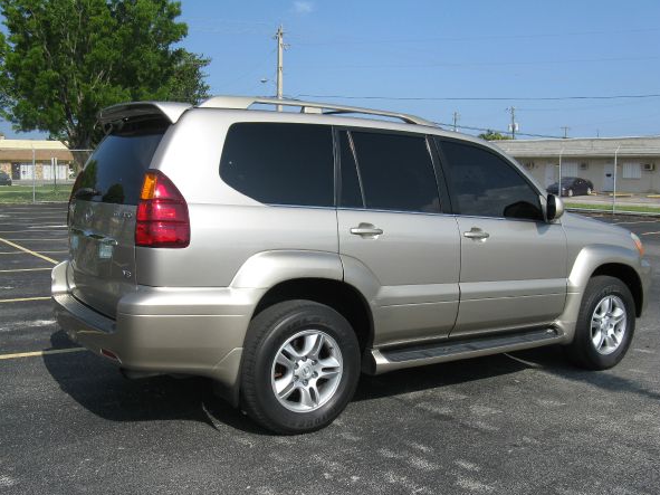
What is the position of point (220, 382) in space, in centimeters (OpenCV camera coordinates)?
(-63, 78, 398)

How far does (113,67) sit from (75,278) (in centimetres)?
3091

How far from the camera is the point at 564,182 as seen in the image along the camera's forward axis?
44.3 meters

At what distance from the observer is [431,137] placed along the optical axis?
4.96 metres

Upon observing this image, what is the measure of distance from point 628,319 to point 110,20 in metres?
30.6

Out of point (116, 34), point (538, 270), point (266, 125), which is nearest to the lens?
point (266, 125)

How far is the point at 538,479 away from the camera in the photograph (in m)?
3.60

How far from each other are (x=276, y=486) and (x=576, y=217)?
11.4 ft

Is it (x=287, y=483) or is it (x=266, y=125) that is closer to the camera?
(x=287, y=483)

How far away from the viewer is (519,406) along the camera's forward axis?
4783 millimetres

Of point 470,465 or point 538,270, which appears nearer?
point 470,465

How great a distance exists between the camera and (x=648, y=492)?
347 cm

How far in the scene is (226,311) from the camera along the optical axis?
150 inches

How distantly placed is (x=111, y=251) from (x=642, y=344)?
199 inches

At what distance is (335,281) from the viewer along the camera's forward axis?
4.22 m

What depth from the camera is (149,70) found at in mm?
33443

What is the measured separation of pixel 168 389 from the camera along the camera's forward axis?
5032 millimetres

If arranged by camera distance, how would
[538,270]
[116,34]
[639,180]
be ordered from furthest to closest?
1. [639,180]
2. [116,34]
3. [538,270]

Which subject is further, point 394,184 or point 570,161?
point 570,161

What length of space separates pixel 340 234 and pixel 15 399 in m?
2.52

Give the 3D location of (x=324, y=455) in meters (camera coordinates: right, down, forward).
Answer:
(-0.03, 1.17, 3.89)

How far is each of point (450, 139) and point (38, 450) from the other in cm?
338

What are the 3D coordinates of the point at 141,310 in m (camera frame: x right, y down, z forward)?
(-1.00, 0.33, 3.68)
